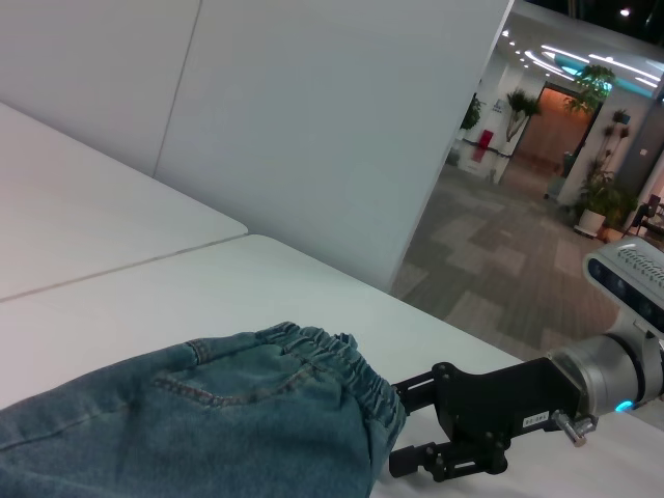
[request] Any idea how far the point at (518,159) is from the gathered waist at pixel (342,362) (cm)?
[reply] I get 652.8 centimeters.
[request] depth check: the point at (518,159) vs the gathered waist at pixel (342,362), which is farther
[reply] The point at (518,159) is farther.
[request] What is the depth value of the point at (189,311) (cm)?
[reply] Roughly 57.8 centimeters.
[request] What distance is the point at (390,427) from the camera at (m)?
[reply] 0.446 meters or so.
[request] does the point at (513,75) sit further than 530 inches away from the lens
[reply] no
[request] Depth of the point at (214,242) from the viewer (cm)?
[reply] 76.5 centimeters, roughly.
